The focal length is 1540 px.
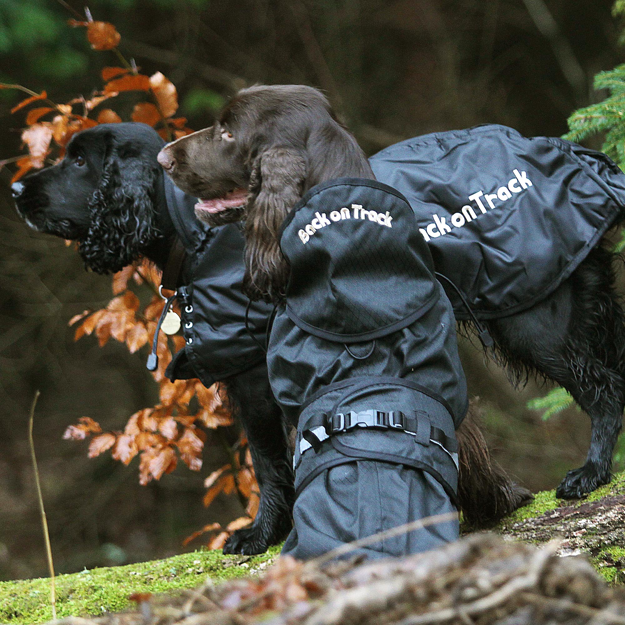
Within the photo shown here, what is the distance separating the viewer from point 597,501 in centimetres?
548

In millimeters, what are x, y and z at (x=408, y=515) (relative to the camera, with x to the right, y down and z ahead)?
(222, 470, 3557)

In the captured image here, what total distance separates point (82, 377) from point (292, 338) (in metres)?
10.8

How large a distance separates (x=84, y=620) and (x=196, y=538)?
12655mm

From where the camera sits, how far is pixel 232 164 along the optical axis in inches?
201

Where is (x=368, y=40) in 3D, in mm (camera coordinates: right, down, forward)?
(518, -2510, 14187)

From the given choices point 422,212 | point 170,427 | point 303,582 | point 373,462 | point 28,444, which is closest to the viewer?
point 303,582

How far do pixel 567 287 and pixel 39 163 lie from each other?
2.38m

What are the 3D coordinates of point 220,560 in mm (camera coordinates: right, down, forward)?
(-363, 978, 6070)

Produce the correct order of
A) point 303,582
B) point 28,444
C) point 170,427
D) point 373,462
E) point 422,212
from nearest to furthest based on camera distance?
point 303,582, point 373,462, point 422,212, point 170,427, point 28,444

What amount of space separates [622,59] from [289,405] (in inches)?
387

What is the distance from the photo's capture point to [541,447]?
13.5m

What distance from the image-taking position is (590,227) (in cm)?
561

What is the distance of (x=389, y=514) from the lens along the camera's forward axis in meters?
3.52

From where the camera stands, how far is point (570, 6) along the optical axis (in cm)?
1402

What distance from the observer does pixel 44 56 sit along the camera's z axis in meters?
9.90

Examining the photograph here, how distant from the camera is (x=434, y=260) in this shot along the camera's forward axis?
5.65m

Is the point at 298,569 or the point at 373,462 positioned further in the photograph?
the point at 373,462

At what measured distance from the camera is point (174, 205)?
20.2 ft

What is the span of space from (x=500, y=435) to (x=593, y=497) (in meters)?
7.85

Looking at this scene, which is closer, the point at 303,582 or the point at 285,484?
the point at 303,582

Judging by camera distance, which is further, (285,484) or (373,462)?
(285,484)

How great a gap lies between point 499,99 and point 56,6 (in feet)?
18.3
